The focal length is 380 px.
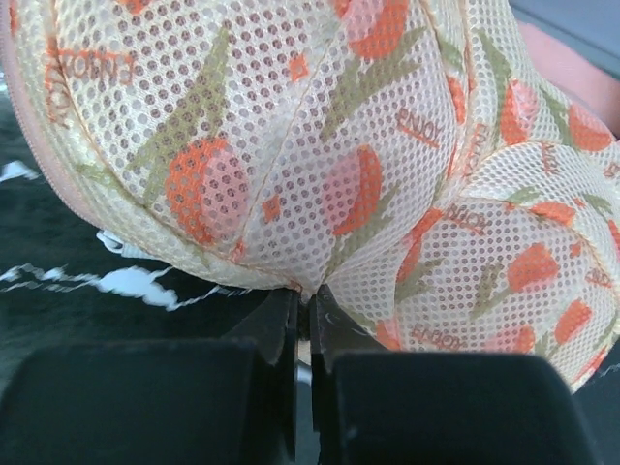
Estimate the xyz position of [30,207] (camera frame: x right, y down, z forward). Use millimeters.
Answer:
(-92, -9, 123)

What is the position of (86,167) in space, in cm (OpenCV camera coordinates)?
(-5.7, -1.8, 9.5)

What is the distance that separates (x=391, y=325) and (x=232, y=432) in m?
0.115

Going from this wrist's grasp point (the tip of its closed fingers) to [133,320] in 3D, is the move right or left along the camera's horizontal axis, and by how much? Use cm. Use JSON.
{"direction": "left", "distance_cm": 6.5}

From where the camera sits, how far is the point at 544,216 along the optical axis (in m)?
0.145

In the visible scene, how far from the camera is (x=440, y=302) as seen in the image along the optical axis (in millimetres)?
145

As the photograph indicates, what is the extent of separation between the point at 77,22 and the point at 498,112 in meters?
0.138

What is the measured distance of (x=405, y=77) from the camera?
0.366ft

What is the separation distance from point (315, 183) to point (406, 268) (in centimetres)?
5.4

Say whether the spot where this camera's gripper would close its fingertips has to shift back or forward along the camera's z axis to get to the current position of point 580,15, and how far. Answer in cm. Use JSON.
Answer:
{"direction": "forward", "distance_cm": 4.7}

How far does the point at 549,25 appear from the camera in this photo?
0.189 metres

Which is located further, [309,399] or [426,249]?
[309,399]

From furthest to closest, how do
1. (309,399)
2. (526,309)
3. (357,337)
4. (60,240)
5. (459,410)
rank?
(309,399)
(526,309)
(60,240)
(357,337)
(459,410)

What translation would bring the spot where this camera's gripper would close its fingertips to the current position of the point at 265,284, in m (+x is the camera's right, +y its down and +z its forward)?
(-0.012, -0.004, -0.033)

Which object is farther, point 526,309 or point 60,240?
point 526,309

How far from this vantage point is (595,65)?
0.676 ft

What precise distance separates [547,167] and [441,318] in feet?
0.240

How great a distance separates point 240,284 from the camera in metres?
0.114

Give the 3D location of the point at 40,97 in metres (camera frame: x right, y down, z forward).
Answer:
(-0.067, -0.034, 0.092)

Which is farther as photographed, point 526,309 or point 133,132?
point 526,309

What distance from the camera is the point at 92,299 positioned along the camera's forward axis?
134mm

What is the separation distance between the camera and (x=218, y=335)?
0.505 ft

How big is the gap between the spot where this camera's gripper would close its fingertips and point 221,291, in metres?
0.034

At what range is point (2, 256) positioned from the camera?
0.401 feet

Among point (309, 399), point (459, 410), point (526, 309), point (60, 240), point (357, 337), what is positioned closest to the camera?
point (459, 410)

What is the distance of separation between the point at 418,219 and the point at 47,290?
0.431 ft
